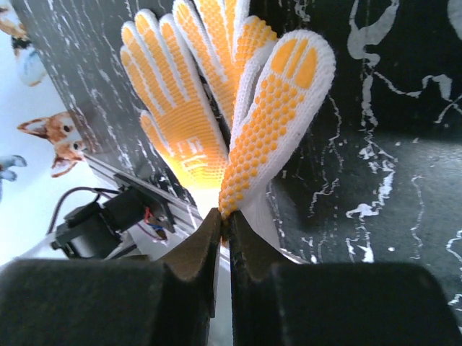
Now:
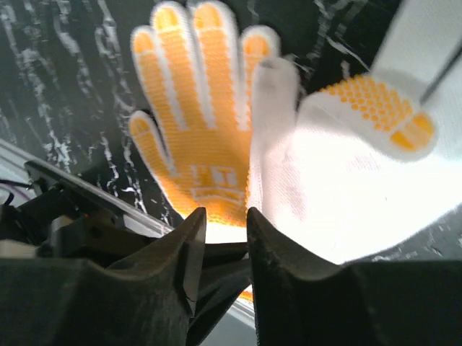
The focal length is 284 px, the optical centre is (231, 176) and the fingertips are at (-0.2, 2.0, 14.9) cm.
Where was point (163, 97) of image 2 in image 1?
[145, 93]
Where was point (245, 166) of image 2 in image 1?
[201, 132]
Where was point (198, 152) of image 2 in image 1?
[176, 130]
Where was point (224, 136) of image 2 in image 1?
[181, 111]
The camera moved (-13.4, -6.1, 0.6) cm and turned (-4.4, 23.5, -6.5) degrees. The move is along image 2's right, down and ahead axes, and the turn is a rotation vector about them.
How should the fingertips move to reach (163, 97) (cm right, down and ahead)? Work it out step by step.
In image 1: (145, 93)
Lens distortion: small
Corrected for the turn = (145, 93) rotated by (4.4, -23.5, 6.5) degrees = (0, 24)
Parallax in x = 0 − 163 = -163 px
Pixels from centre = 0 − 231 = -231 px
Depth = (focal length × move right − pixels from centre × move ahead) / parallax = (284 × (-13.4) − (-231) × 0.6) / (-163) = (-3805.6 − (-138.6)) / (-163) = -3667 / (-163) = 22.5 cm
Right of the camera = (x − centre x) × depth / focal length = (163 − 231) × 22.5 / 284 = -5.4 cm
Down from the camera = (y − centre y) × depth / focal length = (97 − 176) × 22.5 / 284 = -6.3 cm
From the fingertips = (right, down, depth) − fingertips = (-5.4, -6.3, 22.5) − (-0.2, 2.0, 14.9) = (-5.2, -8.3, 7.6) cm
Is that point where the fingertips would close? no
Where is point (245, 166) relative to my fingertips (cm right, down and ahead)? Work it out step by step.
In image 1: (201, 132)
Lens distortion: small
Corrected for the turn = (201, 132) rotated by (4.4, -23.5, 6.5) degrees = (76, 90)
Parallax in x = 76 − 245 = -169 px
Pixels from centre = 76 − 231 = -155 px
Depth = (focal length × move right − pixels from centre × move ahead) / parallax = (284 × (-13.4) − (-155) × 0.6) / (-169) = (-3805.6 − (-93)) / (-169) = -3712.6 / (-169) = 22.0 cm
Right of the camera = (x − centre x) × depth / focal length = (245 − 231) × 22.0 / 284 = 1.1 cm
Down from the camera = (y − centre y) × depth / focal length = (166 − 176) × 22.0 / 284 = -0.8 cm
From the fingertips = (right, down, depth) − fingertips = (1.1, -0.8, 22.0) − (-0.2, 2.0, 14.9) = (1.3, -2.8, 7.1) cm
Is that point where the fingertips would close? no
